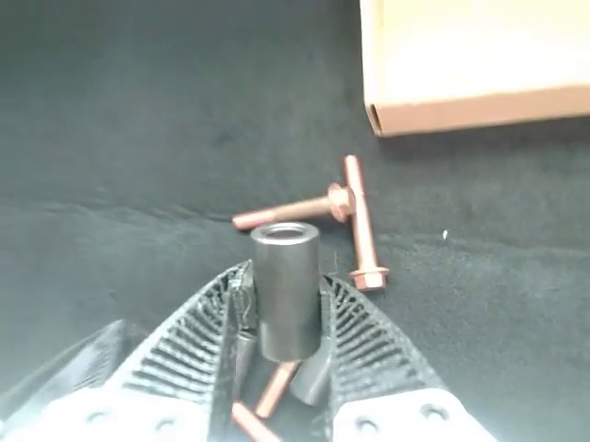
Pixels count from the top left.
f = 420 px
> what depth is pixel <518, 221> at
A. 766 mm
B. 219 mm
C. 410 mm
B
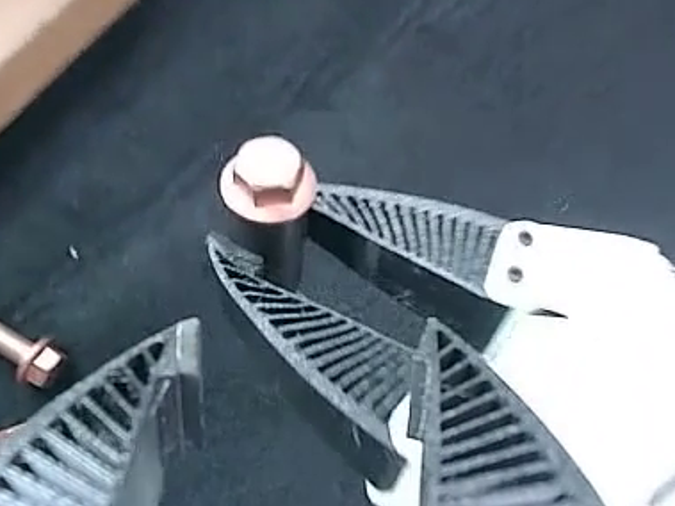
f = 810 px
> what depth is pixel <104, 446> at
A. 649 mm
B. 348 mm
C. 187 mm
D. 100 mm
D
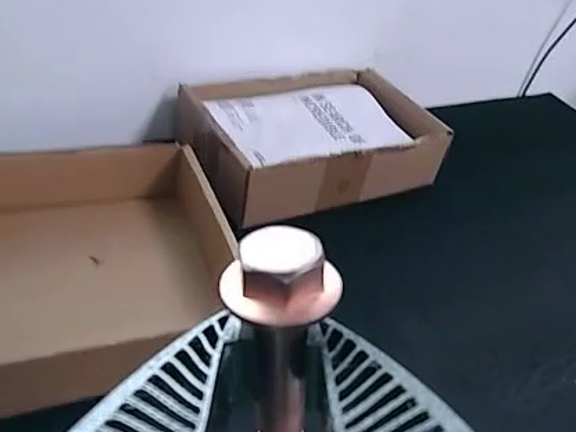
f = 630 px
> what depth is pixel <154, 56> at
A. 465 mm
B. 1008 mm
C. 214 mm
A
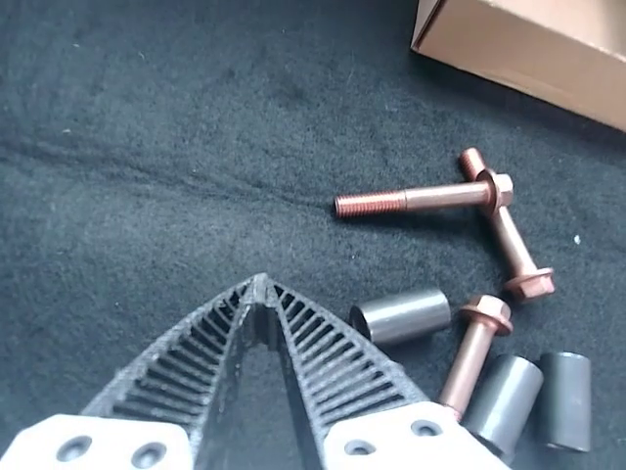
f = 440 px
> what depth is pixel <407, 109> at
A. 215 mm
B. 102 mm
A
